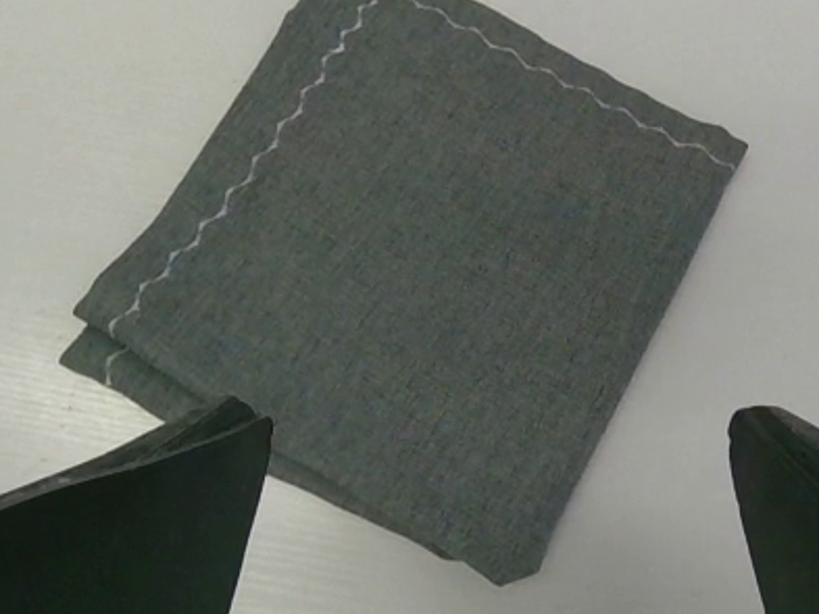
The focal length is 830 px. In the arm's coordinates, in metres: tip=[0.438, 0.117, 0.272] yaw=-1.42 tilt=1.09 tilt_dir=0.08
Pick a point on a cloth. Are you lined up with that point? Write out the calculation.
Cloth: pixel (428, 236)
Spot straight below the gripper: (435, 469)
Error right in the image ≈ -0.007 m
Error up in the image ≈ 0.116 m
Image right, in the arm's axes = (cos(yaw), sin(yaw)) = (cos(-1.42), sin(-1.42)) = (0.150, -0.989)
Image up, in the arm's axes = (-sin(yaw), cos(yaw)) = (0.989, 0.150)
Move = error right × image right + error up × image up = -0.007 × (0.150, -0.989) + 0.116 × (0.989, 0.150) = (0.114, 0.024) m
Goal = tip + move = (0.438, 0.117) + (0.114, 0.024) = (0.552, 0.141) m
Length of the move = √(0.114² + 0.024²) = 0.116 m
Lined up (within 0.02 m)? 0.116 ≥ 0.02, so no
